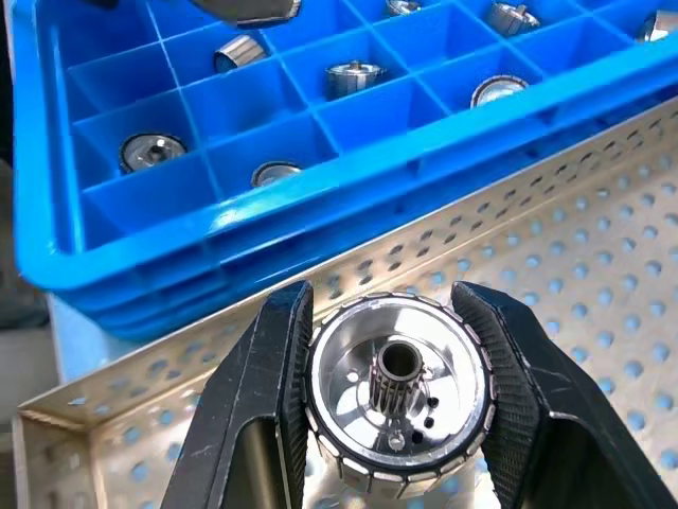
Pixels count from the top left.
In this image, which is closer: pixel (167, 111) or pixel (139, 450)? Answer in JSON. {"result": "pixel (139, 450)"}
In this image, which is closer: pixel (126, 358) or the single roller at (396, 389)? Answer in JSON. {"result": "single roller at (396, 389)"}
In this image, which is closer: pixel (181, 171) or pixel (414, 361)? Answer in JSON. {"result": "pixel (414, 361)"}
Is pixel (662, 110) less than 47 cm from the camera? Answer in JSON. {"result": true}
